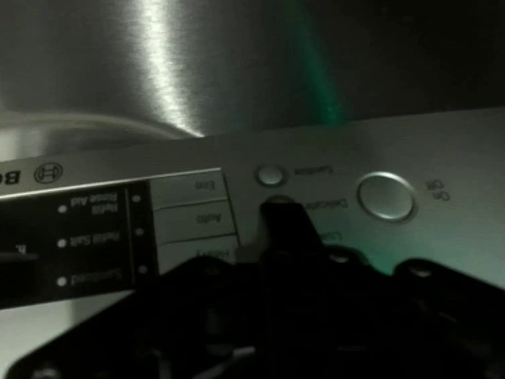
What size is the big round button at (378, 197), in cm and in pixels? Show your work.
Actual size ≈ 2.1 cm
Endpoints: (358, 197), (413, 197)
Size in pixels = 413 - 358 = 55 px
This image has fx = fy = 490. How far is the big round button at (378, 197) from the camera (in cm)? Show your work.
Depth = focal length × actual size / size in pixels = 490 × 2.1 / 55 = 18.7 cm
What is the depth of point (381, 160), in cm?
19.8
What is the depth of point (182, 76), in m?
0.274
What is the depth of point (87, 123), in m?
0.249
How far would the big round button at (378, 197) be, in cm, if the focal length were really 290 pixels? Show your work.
Depth = focal length × actual size / size in pixels = 290 × 2.1 / 55 = 11.1 cm
